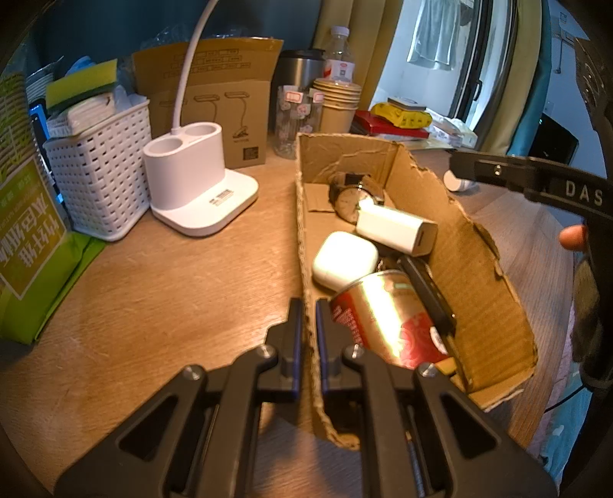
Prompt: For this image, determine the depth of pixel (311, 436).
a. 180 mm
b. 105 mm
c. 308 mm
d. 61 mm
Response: b.

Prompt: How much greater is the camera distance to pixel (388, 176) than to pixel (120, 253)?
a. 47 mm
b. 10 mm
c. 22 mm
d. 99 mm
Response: d.

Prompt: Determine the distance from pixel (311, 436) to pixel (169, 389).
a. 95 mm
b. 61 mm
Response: a.

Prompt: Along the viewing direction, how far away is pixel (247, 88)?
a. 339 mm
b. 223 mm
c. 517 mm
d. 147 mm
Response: b.

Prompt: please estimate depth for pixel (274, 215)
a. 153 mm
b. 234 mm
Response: b.

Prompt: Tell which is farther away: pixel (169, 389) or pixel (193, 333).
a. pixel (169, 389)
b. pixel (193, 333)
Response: b.

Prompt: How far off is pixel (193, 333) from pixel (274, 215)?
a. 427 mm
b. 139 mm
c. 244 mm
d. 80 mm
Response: b.

